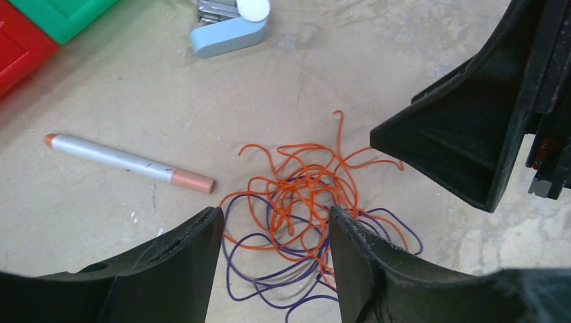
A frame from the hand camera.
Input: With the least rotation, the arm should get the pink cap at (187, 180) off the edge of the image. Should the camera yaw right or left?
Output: Right
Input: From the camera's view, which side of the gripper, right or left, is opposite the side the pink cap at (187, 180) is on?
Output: Right
